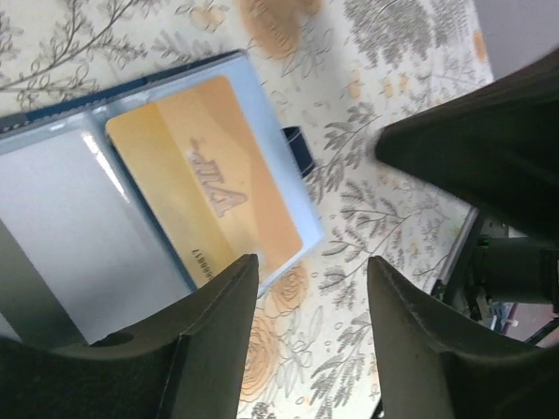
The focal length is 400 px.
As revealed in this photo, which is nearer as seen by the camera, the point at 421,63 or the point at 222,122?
the point at 222,122

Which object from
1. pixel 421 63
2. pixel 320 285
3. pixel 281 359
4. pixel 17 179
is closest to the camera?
pixel 17 179

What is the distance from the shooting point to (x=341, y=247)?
0.796 feet

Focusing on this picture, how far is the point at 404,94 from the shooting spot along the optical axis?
31.9cm

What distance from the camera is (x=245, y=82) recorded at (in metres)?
0.176

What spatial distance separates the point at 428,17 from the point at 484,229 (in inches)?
8.42

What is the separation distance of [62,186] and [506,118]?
15.0 cm

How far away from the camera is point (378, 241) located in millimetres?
273

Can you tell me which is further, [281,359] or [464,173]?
[281,359]

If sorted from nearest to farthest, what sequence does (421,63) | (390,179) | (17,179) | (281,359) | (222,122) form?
(17,179), (222,122), (281,359), (390,179), (421,63)

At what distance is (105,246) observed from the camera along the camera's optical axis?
137 mm

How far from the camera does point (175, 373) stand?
0.065 m

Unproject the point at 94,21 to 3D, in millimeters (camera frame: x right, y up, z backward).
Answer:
(-67, 68, -152)

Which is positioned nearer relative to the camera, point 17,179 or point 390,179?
point 17,179

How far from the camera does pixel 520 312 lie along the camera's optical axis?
444 millimetres

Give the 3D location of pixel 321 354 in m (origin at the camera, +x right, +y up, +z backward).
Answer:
(0.024, -0.081, -0.222)

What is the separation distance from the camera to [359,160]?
0.265 meters

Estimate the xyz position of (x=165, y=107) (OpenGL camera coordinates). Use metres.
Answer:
(-0.042, 0.038, -0.154)

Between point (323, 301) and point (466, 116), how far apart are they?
0.128 metres

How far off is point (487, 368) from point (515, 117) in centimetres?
12.2

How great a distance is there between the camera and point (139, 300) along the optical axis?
0.144 meters

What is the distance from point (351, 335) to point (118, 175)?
0.166 meters

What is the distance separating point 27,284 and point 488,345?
0.403 ft
